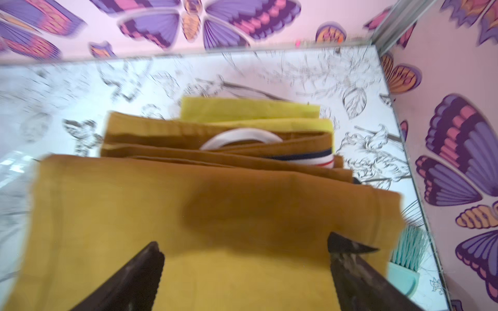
Exercise: find the lateral displacement from the fingertips to the teal brush near [407, 255]. Round it. Say it as you would aloud. -> right: twenty-five centimetres
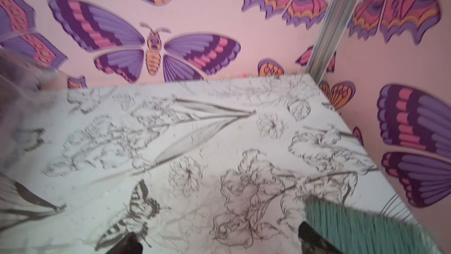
Exercise: find the lateral displacement from the fingertips to the teal brush near [372, 232]. Round it. Say it as you would aloud. -> right: eighteen centimetres
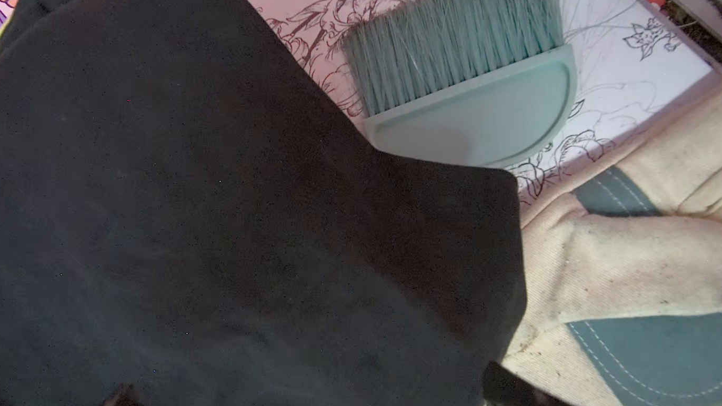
Exercise: find the lateral displacement from the fingertips to the pale work glove near [663, 249]. Round it. Say it as you would aloud. -> right: sixteen centimetres
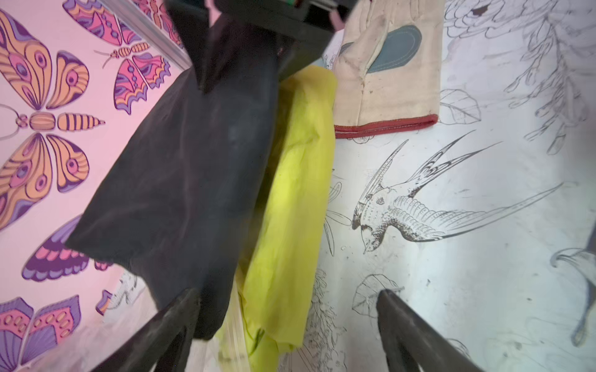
Exercise: find the lateral displacement from the fingertips to the pale work glove near [386, 71]. Round it. Say it as you would aloud. -> right: thirteen centimetres
